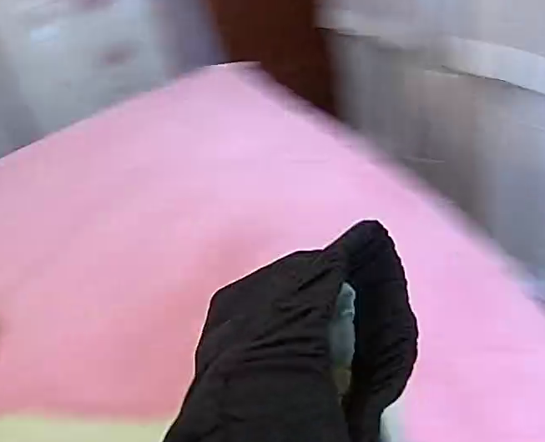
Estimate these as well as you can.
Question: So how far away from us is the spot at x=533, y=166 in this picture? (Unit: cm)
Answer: 94.4 centimetres

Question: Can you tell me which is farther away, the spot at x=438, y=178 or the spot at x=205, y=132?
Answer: The spot at x=438, y=178

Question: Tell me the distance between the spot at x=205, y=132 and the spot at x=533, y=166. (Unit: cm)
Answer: 64.8 centimetres

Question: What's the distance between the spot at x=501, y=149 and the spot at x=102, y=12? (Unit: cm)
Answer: 157.9 centimetres

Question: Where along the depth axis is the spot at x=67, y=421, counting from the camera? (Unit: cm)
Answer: 37.0 centimetres

